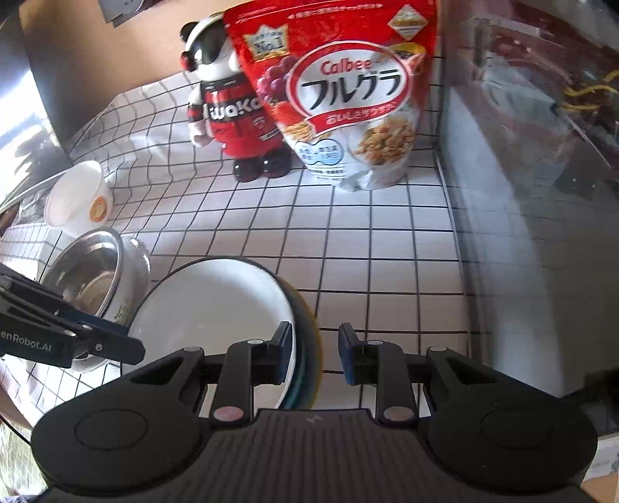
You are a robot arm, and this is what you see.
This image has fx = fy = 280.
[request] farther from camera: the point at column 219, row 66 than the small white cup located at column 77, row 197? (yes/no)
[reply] No.
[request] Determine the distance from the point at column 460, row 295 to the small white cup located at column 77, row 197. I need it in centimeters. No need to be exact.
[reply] 62 centimetres or so.
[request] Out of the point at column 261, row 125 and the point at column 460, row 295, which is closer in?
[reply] Should be the point at column 460, row 295.
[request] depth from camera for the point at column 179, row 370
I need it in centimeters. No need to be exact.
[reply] It's roughly 7 centimetres from the lens.
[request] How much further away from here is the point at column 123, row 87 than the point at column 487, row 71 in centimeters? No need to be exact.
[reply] I'd say 14 centimetres.
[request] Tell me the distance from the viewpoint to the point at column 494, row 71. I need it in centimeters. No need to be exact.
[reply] It's roughly 23 centimetres from the lens.
